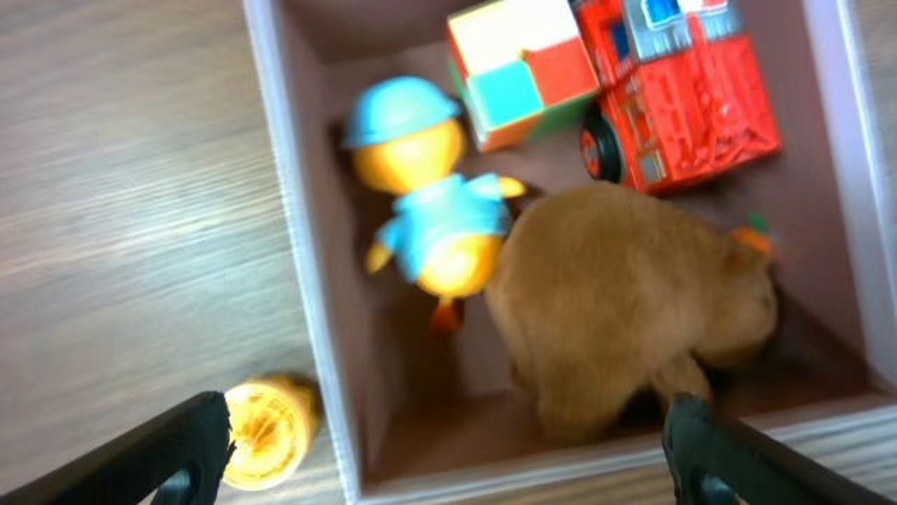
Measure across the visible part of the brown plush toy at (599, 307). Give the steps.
Physical span ≈ 10.8 cm
Edge pixels: (503, 338), (763, 255)
Span in the image = √((763 - 503)² + (338 - 255)²) = 273 px
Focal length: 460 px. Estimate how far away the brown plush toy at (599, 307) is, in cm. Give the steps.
Depth = focal length × physical span / span in the image = 460 × 10.8 / 273 = 18.2 cm
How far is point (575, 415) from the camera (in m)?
0.171
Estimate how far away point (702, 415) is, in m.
0.082
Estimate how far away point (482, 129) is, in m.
0.197
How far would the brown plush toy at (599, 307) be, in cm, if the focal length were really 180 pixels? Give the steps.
Depth = focal length × physical span / span in the image = 180 × 10.8 / 273 = 7.1 cm
